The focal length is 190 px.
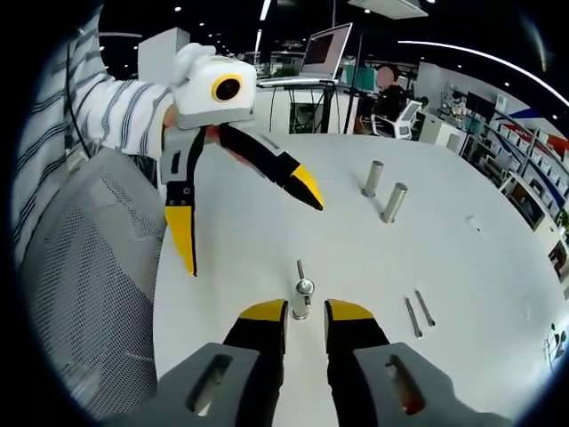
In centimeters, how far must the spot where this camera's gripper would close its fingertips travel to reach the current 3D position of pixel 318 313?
5.9

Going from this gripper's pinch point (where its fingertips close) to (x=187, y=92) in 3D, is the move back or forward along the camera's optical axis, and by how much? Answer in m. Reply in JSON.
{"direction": "back", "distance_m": 0.018}

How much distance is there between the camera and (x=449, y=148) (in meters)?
2.481

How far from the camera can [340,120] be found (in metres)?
1.791

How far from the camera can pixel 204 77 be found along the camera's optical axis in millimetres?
103

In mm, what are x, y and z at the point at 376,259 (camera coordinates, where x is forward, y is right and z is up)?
(221, 102, -53)

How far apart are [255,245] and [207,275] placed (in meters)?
0.070

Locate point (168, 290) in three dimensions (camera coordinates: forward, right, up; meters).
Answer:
(0.170, -0.148, -0.084)

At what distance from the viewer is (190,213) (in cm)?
12.0

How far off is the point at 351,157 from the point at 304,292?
39.5cm

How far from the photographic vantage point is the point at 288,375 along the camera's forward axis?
0.401ft

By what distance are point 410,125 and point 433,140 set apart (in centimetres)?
115.5

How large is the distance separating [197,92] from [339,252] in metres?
0.227

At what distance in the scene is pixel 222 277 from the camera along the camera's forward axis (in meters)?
0.193

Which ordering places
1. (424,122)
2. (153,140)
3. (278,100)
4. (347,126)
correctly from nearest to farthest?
1. (153,140)
2. (278,100)
3. (347,126)
4. (424,122)

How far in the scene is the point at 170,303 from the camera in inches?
6.24

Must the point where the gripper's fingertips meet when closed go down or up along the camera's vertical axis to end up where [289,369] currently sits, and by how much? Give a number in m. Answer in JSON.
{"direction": "down", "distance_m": 0.073}

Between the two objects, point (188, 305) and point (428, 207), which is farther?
point (428, 207)

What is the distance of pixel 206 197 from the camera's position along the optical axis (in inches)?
11.63

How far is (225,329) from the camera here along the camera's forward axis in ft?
0.492

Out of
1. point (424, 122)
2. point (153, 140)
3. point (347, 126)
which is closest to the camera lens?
point (153, 140)

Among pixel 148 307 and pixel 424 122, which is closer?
pixel 148 307

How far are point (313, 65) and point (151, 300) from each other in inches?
34.52

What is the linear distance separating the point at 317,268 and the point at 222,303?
113 millimetres

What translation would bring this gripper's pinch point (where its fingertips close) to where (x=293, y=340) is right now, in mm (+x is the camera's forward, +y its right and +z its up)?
(24, -6, -52)

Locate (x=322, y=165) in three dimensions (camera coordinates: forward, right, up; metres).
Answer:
(0.389, 0.056, 0.110)

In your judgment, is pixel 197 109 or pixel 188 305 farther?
pixel 188 305
